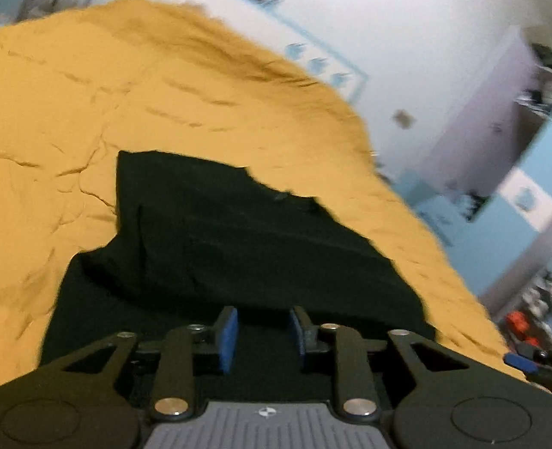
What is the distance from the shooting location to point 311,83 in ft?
5.510

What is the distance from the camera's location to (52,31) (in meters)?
0.598

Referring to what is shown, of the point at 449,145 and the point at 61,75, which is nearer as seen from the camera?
the point at 61,75

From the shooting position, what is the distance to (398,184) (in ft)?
8.085

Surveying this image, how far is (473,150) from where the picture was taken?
190.8 cm

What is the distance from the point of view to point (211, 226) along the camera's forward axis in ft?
1.227

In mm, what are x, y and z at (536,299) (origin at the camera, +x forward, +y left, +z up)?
(1451, -1622, -444)

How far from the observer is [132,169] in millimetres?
371

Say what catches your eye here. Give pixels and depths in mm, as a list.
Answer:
- mustard-yellow bedspread (7, 157): 250 mm
- black garment (248, 243): 394 mm

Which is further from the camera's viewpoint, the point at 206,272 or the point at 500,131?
the point at 500,131

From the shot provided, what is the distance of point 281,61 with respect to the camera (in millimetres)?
1538

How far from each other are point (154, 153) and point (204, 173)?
0.265 feet

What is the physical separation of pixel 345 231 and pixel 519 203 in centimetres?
157.5

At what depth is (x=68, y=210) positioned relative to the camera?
266mm

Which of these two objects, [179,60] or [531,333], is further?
[531,333]

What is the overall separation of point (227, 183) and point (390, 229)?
1.785 ft

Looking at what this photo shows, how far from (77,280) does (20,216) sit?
0.086 metres

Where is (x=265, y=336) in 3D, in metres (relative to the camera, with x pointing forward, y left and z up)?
(0.292, 0.010, -0.106)
